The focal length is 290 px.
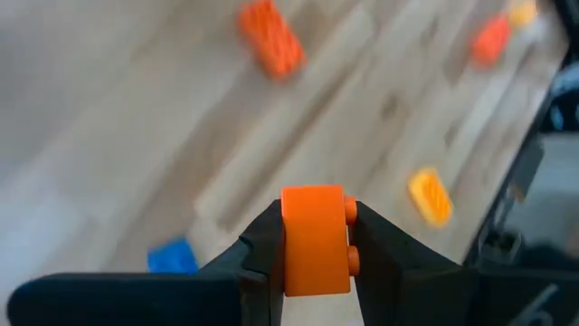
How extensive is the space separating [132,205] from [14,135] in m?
0.09

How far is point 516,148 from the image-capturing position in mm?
477

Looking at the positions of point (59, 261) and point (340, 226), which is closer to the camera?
point (340, 226)

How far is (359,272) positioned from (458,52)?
421 millimetres

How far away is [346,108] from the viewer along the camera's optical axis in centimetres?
31.7

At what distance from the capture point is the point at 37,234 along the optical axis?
202mm

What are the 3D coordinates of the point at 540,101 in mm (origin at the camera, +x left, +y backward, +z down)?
(-435, -507, -111)

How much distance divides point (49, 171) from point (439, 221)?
0.40 metres

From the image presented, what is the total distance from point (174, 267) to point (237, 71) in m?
0.18

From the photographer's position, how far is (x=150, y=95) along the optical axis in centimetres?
23.1

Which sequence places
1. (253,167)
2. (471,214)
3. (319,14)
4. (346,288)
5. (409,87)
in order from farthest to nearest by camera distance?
1. (471,214)
2. (409,87)
3. (319,14)
4. (253,167)
5. (346,288)

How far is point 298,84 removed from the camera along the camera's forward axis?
0.954 feet

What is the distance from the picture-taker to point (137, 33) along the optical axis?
0.22 meters

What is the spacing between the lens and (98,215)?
0.22 metres

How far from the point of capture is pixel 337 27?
309mm

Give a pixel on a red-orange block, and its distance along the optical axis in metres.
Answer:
(316,239), 0.088 metres

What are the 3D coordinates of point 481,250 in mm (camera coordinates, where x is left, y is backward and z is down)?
(-280, -428, 125)

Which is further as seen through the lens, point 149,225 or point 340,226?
point 149,225
